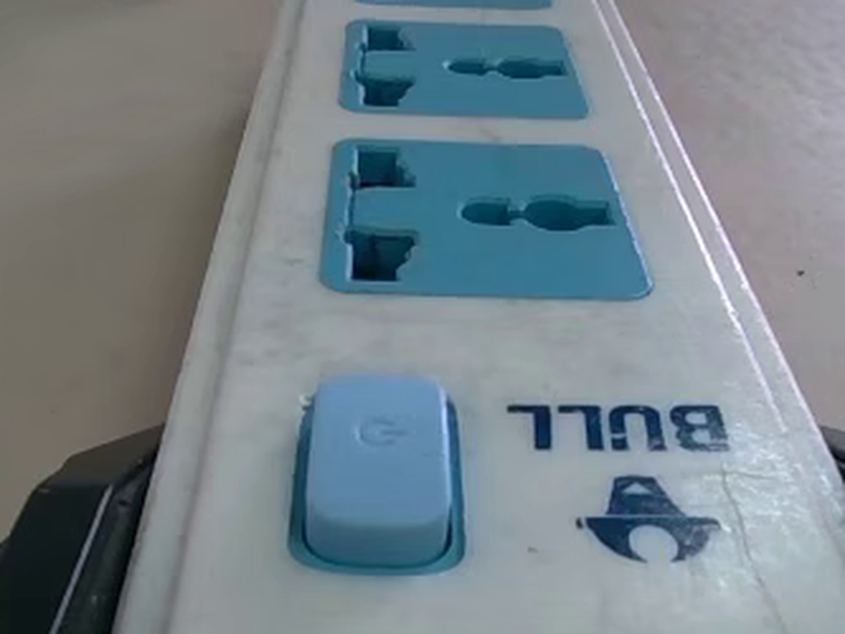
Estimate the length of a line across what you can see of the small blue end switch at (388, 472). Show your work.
True size ≈ 1.1 cm
Opposite edges: (305, 472), (452, 472)
Apparent size = 452 - 305 = 147 px
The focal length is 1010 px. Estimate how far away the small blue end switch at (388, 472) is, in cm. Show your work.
Distance from the camera = focal length · true size / apparent size = 1010 · 1.1 / 147 = 7.6 cm
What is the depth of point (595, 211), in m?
0.11
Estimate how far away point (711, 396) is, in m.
0.09
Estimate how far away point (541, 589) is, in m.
0.07
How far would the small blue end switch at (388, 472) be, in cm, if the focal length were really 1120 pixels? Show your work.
Distance from the camera = focal length · true size / apparent size = 1120 · 1.1 / 147 = 8.4 cm
